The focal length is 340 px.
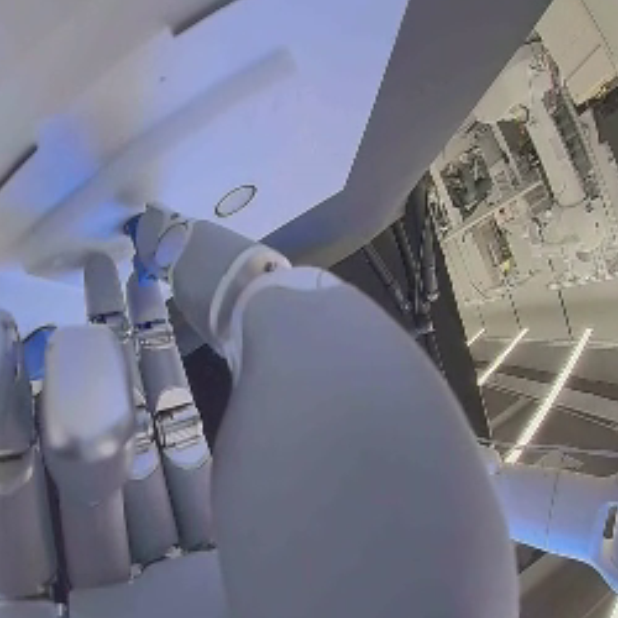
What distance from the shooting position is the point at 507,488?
413mm

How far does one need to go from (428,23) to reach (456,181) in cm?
388.7

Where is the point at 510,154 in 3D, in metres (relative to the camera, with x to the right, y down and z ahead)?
(2.004, -1.218, 2.930)

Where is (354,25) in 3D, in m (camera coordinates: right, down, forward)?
(0.019, -0.077, 0.101)

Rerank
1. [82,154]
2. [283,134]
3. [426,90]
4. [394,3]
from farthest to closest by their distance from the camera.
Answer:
[426,90], [283,134], [394,3], [82,154]

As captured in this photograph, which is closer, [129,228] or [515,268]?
[129,228]

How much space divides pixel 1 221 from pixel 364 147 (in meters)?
0.196

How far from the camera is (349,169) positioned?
9.01 inches

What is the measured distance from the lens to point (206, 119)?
99 mm

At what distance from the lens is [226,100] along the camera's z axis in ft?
0.317

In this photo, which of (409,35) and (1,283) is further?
(409,35)

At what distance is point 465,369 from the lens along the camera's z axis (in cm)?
138.2

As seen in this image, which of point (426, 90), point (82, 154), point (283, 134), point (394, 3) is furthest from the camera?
point (426, 90)

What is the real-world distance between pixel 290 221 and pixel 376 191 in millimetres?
128

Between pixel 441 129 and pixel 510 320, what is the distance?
4.612m

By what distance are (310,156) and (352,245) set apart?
41.7cm

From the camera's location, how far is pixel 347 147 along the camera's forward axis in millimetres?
193

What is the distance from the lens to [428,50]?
5.66 inches

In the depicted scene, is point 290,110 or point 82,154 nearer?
point 82,154

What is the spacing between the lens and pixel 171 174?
0.111 m

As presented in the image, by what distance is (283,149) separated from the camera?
149 millimetres

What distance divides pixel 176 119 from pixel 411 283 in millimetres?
681

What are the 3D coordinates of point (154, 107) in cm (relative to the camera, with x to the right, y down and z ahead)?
(-4.1, -4.6, 8.0)
